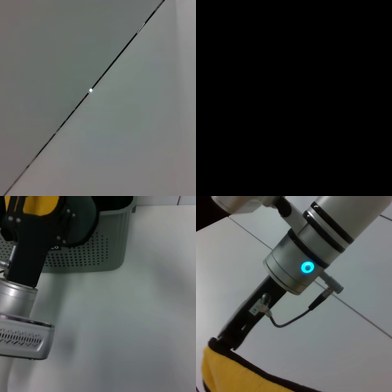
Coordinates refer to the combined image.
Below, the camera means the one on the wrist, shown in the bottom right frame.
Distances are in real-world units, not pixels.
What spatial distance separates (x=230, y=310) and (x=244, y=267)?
15.0 cm

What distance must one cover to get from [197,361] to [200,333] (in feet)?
0.229

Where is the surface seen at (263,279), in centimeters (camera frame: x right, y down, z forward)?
(-8.5, -3.9, 67.9)

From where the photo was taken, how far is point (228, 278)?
2.241 feet

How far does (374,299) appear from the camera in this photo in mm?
632

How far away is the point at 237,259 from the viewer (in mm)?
732

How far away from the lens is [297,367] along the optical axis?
530 millimetres

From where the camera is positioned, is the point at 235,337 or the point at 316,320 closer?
the point at 235,337

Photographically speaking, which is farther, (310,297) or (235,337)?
(310,297)

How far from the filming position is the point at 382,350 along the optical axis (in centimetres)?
55.5

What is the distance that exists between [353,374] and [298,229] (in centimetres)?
36.8

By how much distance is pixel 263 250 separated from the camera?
2.477ft

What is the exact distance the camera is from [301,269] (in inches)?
10.76

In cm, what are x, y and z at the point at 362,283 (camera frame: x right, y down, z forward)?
(18.0, -2.7, 66.7)

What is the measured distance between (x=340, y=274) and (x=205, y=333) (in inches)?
15.07

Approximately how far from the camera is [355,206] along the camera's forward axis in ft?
0.821

